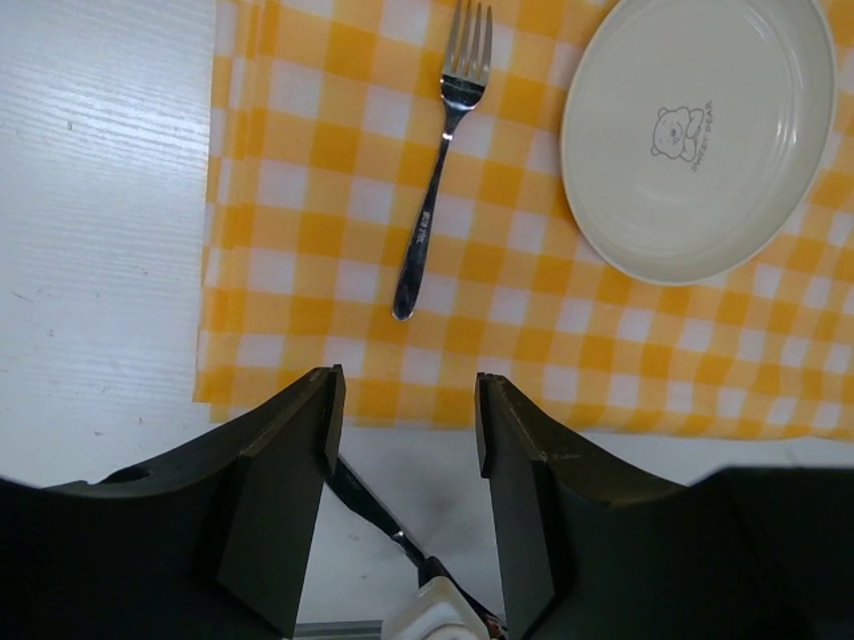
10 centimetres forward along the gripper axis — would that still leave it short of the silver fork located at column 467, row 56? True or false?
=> True.
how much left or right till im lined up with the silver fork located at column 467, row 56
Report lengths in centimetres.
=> It's 2.7 centimetres to the right.
